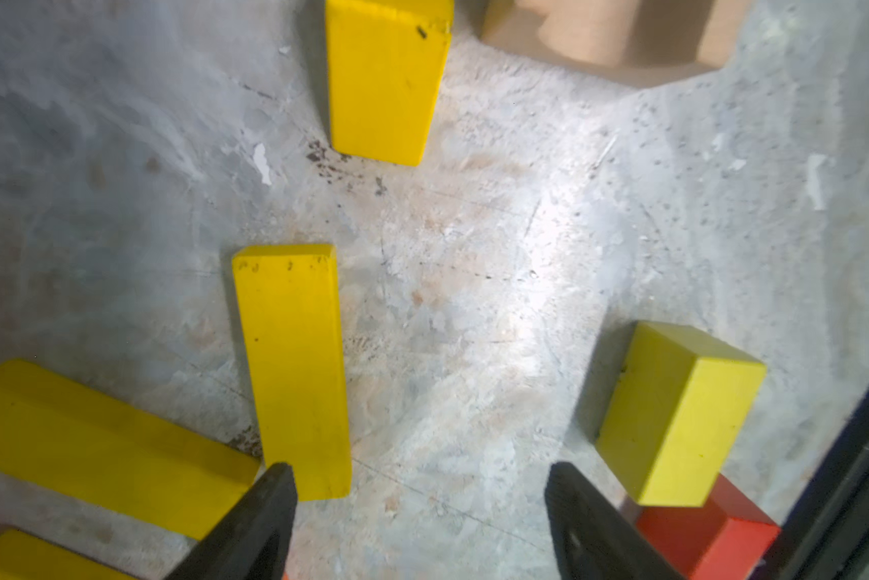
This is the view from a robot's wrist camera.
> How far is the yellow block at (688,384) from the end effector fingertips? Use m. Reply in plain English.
About 0.096 m from the yellow block at (688,384).
